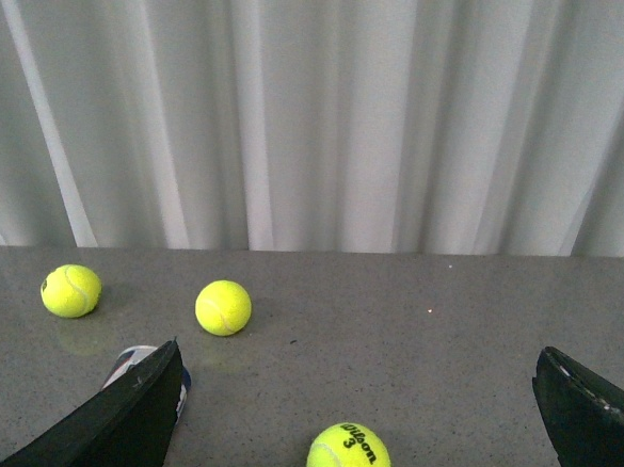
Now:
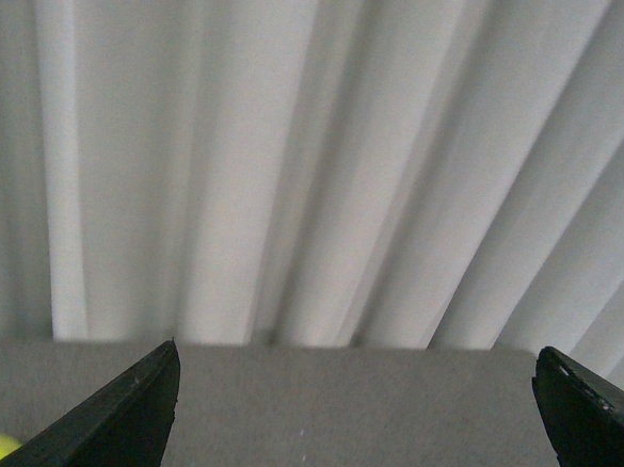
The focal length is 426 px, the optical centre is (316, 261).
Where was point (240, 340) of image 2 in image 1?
[388, 249]
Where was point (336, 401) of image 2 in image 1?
[476, 288]
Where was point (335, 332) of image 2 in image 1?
[472, 237]
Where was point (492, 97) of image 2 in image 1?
out of view
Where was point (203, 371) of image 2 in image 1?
[360, 268]
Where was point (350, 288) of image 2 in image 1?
[481, 192]
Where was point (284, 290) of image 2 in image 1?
[421, 199]
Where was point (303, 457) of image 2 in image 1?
[447, 321]
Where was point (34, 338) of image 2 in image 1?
[239, 249]
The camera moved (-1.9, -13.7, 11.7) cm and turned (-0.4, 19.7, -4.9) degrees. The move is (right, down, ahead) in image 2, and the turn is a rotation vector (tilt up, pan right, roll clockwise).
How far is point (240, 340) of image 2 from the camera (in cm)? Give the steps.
Same point in image 1: (388, 249)
Lens distortion: small
Without the rotation = (388, 249) rotated by (0.4, -19.7, 4.9) degrees = (241, 246)
Shift in y = 246 − 340 = -94 px
Pixels from centre = 246 − 261 = -15 px
Depth = (focal length × move down − pixels from centre × move ahead) / shift = (426 × (-13.7) − (-15) × 11.7) / (-94) = (-5836.2 − (-175.5)) / (-94) = -5660.7 / (-94) = 60.2 cm
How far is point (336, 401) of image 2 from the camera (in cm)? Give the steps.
Same point in image 1: (476, 288)
Lens distortion: small
Without the rotation = (476, 288) rotated by (0.4, -19.7, 4.9) degrees = (320, 290)
Shift in y = 290 − 401 = -111 px
Pixels from centre = 290 − 261 = 29 px
Depth = (focal length × move down − pixels from centre × move ahead) / shift = (426 × (-13.7) − 29 × 11.7) / (-111) = (-5836.2 − 339.3) / (-111) = -6175.5 / (-111) = 55.6 cm
